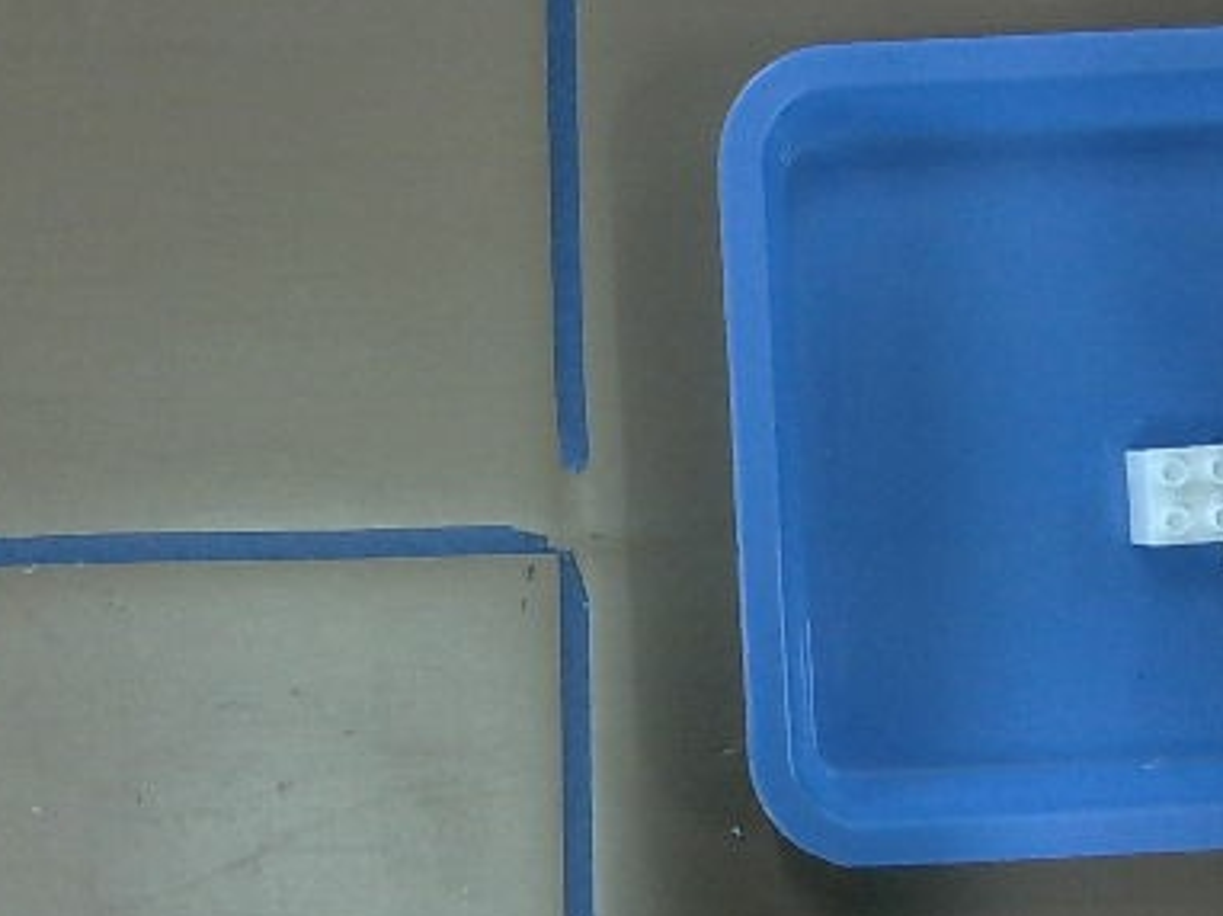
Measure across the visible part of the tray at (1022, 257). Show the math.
True size ≈ 26.2 cm
Opposite edges: (1178, 33), (1216, 845)
Size in the image = √((1216 - 1178)² + (845 - 33)²) = 813 px
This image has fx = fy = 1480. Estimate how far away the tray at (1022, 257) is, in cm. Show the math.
Distance from the camera = focal length × true size / size in the image = 1480 × 26.2 / 813 = 47.7 cm
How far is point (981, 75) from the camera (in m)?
0.48
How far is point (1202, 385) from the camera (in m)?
0.51
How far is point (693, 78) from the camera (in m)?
0.51
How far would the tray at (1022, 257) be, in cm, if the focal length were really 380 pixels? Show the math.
Distance from the camera = focal length × true size / size in the image = 380 × 26.2 / 813 = 12.2 cm
